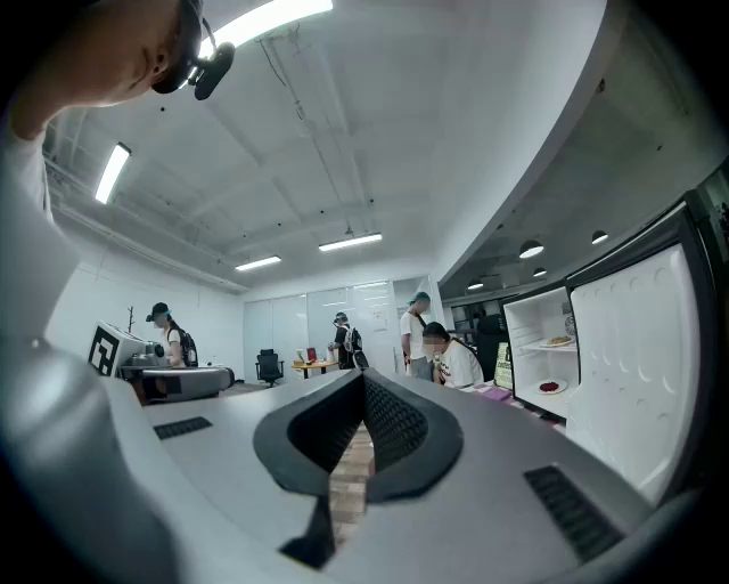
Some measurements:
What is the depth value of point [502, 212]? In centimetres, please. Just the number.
145.6

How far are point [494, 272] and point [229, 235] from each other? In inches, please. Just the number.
313.7

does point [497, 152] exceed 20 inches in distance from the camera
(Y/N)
Y

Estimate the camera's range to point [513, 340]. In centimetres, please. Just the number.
59.8

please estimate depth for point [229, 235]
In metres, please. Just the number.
3.630

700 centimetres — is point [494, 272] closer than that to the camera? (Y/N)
Y

